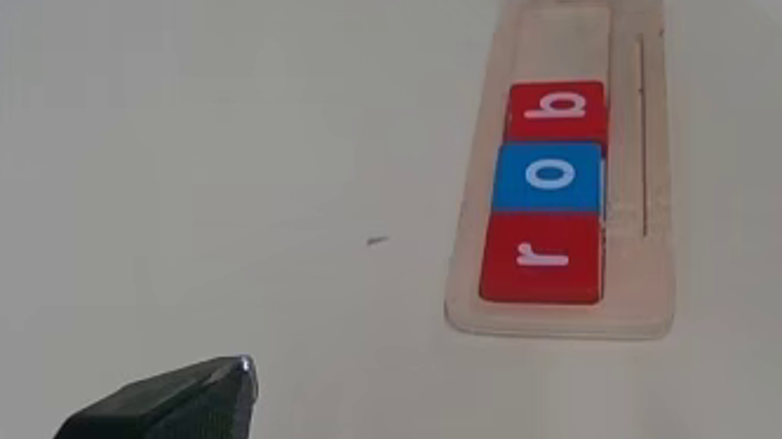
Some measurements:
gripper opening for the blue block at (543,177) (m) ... 0.030
